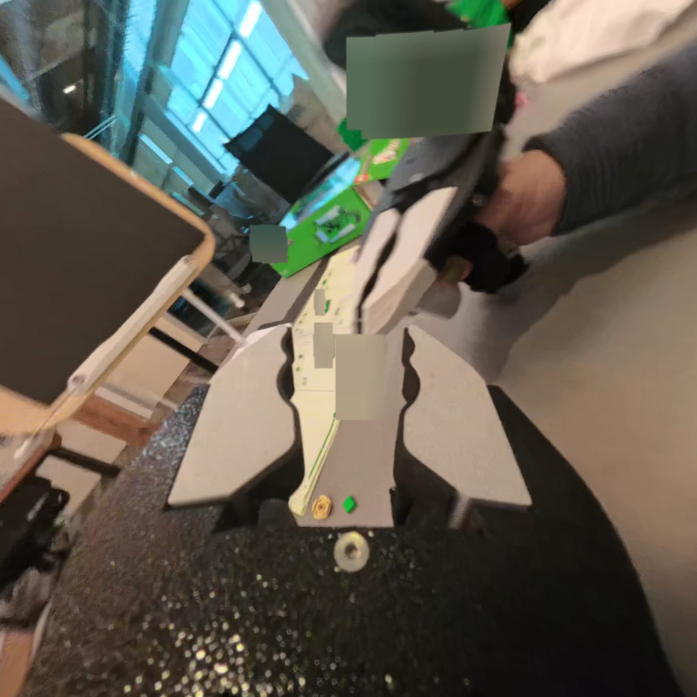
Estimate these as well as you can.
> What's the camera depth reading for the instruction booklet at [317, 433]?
0.275 m
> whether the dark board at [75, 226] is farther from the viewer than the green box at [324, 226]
no
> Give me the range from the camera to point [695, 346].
0.142 m
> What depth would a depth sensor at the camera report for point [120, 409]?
2.012 m
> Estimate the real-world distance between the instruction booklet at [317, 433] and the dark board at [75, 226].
0.389 m
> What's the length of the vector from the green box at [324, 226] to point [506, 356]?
0.419 m
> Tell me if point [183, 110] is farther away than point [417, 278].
yes
